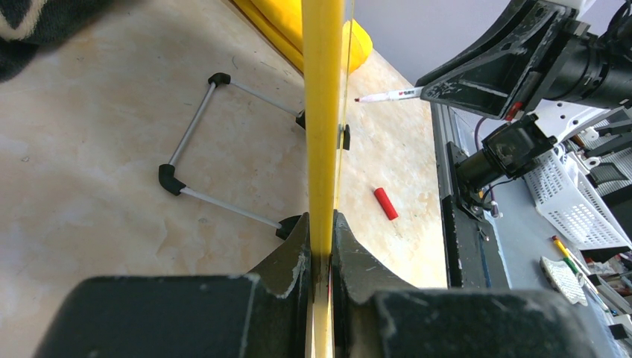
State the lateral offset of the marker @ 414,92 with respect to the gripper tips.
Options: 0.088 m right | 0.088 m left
0.088 m right
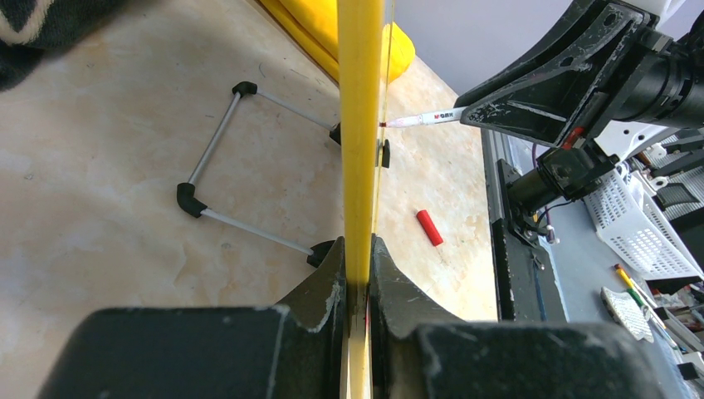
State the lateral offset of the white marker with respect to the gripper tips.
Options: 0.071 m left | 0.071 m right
0.071 m right
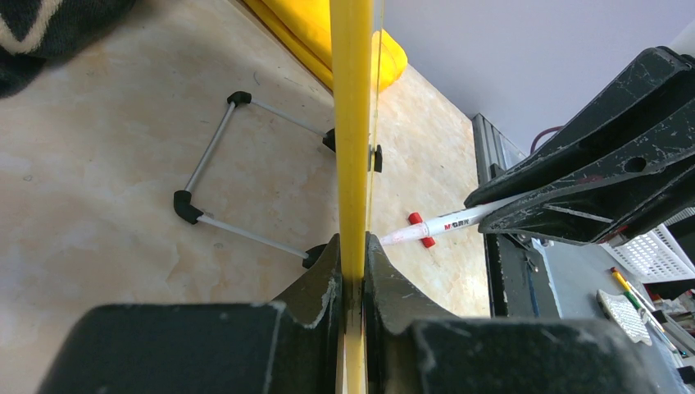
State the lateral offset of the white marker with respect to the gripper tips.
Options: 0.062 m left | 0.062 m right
0.062 m right
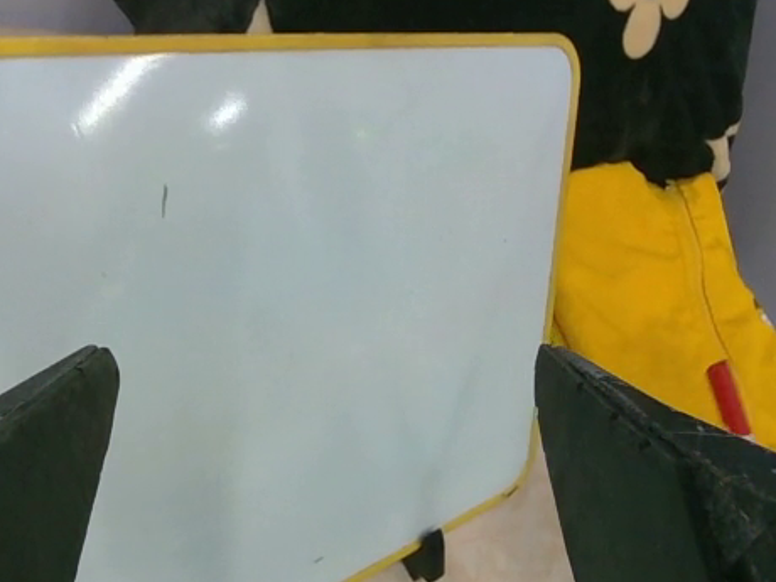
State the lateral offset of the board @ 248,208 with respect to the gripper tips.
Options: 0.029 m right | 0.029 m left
0.029 m left
